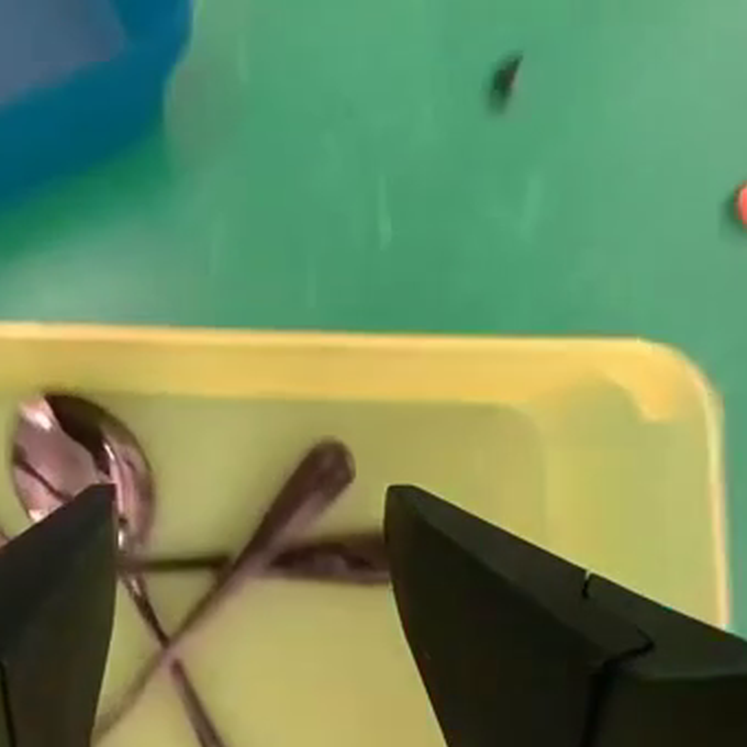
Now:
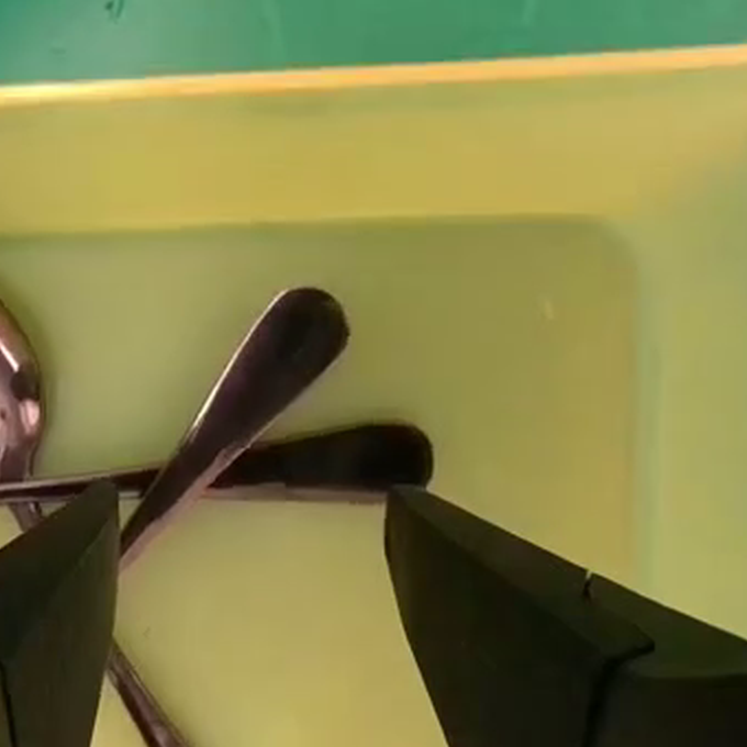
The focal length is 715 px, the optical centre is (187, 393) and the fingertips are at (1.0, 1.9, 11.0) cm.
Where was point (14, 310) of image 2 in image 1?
[140, 442]
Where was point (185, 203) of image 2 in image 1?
[261, 382]
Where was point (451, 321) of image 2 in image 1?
[420, 464]
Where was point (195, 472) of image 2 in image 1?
[255, 560]
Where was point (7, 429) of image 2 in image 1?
[133, 520]
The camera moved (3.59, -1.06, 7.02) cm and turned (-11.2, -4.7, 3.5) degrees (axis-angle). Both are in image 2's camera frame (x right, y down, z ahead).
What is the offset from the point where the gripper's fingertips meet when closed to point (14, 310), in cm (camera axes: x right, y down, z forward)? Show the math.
Same point in image 1: (140, 442)
Lens distortion: small
With the camera's turn undone = (140, 442) rotated by (11.2, 4.7, -3.5) degrees = (198, 303)
Parallax in x = 198 - 14 = 184 px
Pixels from centre = 198 - 187 = 11 px
Depth = (focal length * move right - pixels from centre * move ahead) / parallax = (715 * 3.59 - 11 * 7.02) / 184 = (2566.85 - 77.22) / 184 = 2489.63 / 184 = 13.5 cm
Right of the camera = (x - centre x) * depth / focal length = (14 - 187) * 13.5 / 715 = -3.3 cm
Down from the camera = (y - centre y) * depth / focal length = (310 - 393) * 13.5 / 715 = -1.6 cm
Offset = (right, down, depth) - fingertips = (-3.3, -1.6, 13.5) - (1.0, 1.9, 11.0) = (-4.3, -3.5, 2.5) cm
If I closed now, would that point be between the fingertips? no
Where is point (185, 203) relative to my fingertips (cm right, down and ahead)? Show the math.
Same point in image 1: (261, 382)
Lens distortion: small
With the camera's turn undone = (261, 382) rotated by (11.2, 4.7, -3.5) degrees = (318, 232)
Parallax in x = 318 - 185 = 133 px
Pixels from centre = 318 - 187 = 131 px
Depth = (focal length * move right - pixels from centre * move ahead) / parallax = (715 * 3.59 - 131 * 7.02) / 133 = (2566.85 - 919.62) / 133 = 1647.23 / 133 = 12.4 cm
Right of the camera = (x - centre x) * depth / focal length = (185 - 187) * 12.4 / 715 = 0.0 cm
Down from the camera = (y - centre y) * depth / focal length = (203 - 393) * 12.4 / 715 = -3.3 cm
Offset = (right, down, depth) - fingertips = (0.0, -3.3, 12.4) - (1.0, 1.9, 11.0) = (-1.0, -5.2, 1.4) cm
If I closed now, would that point be between the fingertips? no
